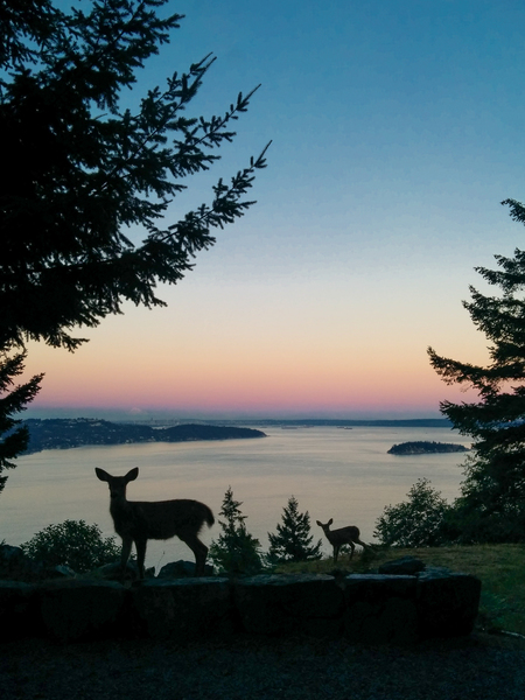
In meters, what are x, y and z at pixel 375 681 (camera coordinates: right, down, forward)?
(0.95, 2.79, 4.42)

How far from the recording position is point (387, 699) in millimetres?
4109

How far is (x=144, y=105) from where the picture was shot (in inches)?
244

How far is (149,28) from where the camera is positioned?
20.3ft

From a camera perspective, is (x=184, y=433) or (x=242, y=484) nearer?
(x=184, y=433)

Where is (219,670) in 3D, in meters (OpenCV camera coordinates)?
(-0.37, 2.81, 4.63)

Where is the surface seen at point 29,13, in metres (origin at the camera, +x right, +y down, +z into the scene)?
(-2.80, -4.05, 6.34)

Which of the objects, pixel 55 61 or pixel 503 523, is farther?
pixel 503 523

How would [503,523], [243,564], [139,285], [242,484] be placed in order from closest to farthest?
[139,285] → [243,564] → [503,523] → [242,484]

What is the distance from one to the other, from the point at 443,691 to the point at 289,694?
4.12 feet

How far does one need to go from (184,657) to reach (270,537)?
106 feet

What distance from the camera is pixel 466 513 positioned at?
1329 centimetres

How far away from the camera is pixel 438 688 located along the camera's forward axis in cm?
430

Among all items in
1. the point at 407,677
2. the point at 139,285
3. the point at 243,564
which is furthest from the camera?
the point at 243,564

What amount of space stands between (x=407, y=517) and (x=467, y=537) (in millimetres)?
19615

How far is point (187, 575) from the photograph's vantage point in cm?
691

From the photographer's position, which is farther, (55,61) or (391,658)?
(55,61)

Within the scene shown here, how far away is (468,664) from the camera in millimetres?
4812

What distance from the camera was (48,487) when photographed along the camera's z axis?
41375 millimetres

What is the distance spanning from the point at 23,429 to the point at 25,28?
8977 mm

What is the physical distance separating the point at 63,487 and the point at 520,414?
41023mm

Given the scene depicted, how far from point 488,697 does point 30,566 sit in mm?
7837

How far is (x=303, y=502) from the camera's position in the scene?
4456cm
